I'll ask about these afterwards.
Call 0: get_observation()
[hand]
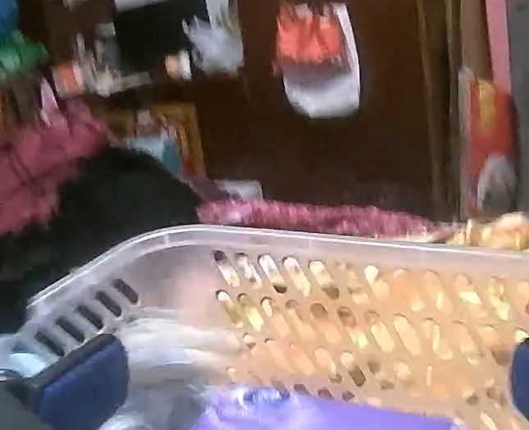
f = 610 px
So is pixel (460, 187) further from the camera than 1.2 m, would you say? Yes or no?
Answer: Yes.
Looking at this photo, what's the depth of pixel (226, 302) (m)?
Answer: I'd say 0.38 m.
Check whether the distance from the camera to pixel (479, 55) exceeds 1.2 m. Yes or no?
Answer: Yes.
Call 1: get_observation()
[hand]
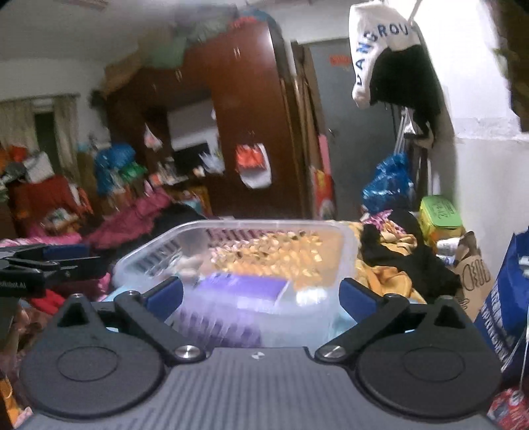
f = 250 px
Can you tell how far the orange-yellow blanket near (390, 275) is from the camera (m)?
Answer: 0.76 m or so.
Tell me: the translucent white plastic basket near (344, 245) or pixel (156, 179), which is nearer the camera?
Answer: Closer: the translucent white plastic basket near (344, 245)
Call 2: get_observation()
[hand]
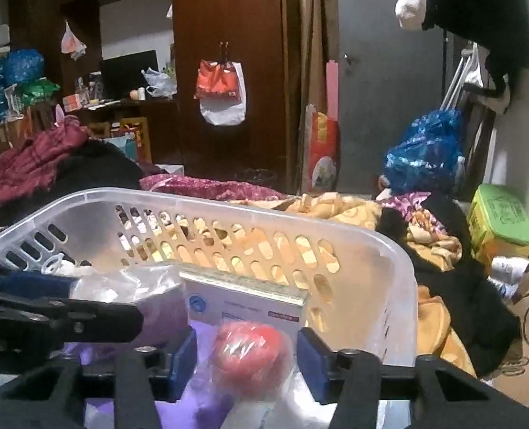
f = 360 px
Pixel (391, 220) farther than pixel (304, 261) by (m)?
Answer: Estimated 0.78 m.
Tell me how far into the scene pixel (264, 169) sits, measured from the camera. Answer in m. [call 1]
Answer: That's 2.46 m.
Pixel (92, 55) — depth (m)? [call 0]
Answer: Around 3.23 m.
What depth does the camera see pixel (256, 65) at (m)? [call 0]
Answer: About 2.60 m.
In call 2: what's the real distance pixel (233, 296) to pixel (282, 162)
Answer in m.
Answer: Looks like 2.22 m.
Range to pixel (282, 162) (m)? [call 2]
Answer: The camera is 2.43 m from pixel (282, 162).
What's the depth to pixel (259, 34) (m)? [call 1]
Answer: That's 2.04 m.
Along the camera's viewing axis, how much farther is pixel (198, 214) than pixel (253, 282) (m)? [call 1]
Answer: Approximately 1.27 m.
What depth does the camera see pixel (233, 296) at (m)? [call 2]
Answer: Pixel (233, 296) sits about 0.25 m away.
